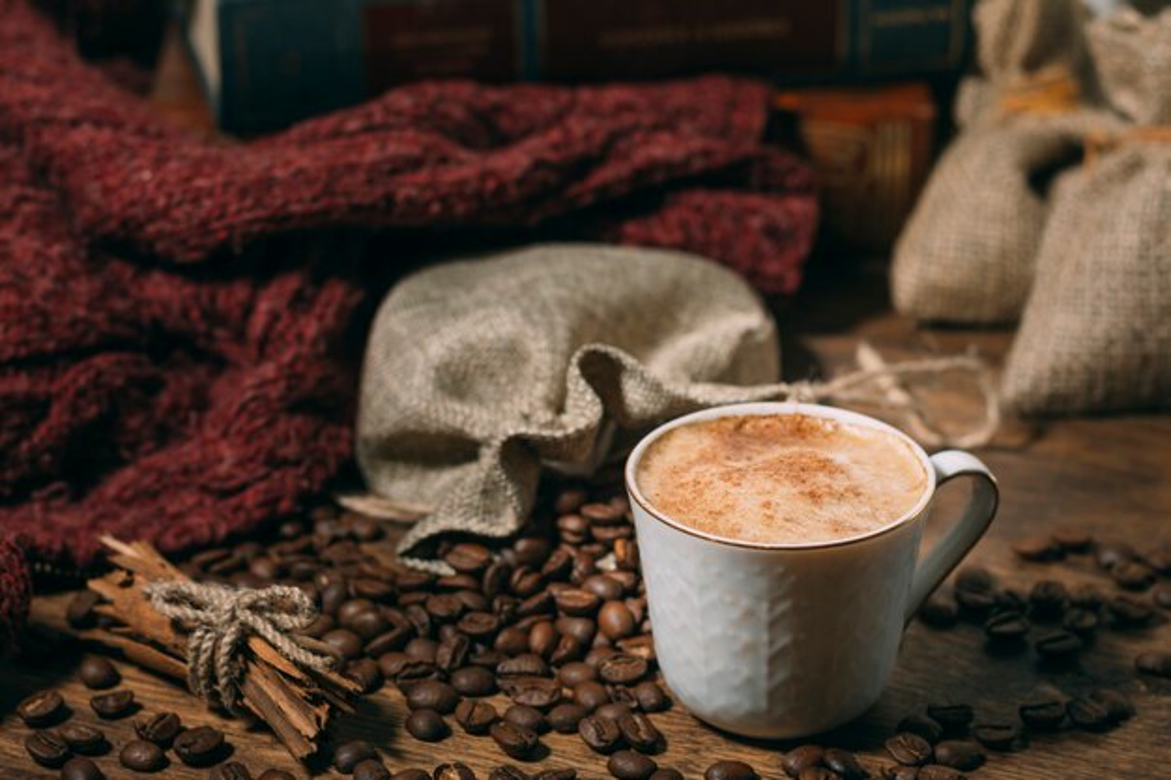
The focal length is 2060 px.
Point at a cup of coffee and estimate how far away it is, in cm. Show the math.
Location: (790, 556)
Edges: (681, 698), (891, 429)
Size in pixels = √((891 - 681)² + (698 - 429)²) = 341 px
Actual size ≈ 9.3 cm
Depth = focal length × actual size / size in pixels = 2060 × 9.3 / 341 = 56.2 cm
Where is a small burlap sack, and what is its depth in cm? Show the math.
Location: (554, 375)
Edges: (358, 425), (969, 358)
Size in pixels = √((969 - 358)² + (425 - 358)²) = 615 px
Actual size ≈ 20.6 cm
Depth = focal length × actual size / size in pixels = 2060 × 20.6 / 615 = 69.0 cm
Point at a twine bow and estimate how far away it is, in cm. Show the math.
Location: (232, 631)
Edges: (152, 605), (332, 659)
Size in pixels = √((332 - 152)² + (659 - 605)²) = 188 px
Actual size ≈ 5.3 cm
Depth = focal length × actual size / size in pixels = 2060 × 5.3 / 188 = 58.1 cm
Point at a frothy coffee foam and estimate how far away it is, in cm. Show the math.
Location: (782, 477)
Edges: (636, 477), (925, 481)
Size in pixels = √((925 - 636)² + (481 - 477)²) = 289 px
Actual size ≈ 7.9 cm
Depth = focal length × actual size / size in pixels = 2060 × 7.9 / 289 = 56.3 cm
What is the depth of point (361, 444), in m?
0.708
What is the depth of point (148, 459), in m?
0.687
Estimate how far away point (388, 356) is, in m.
0.699
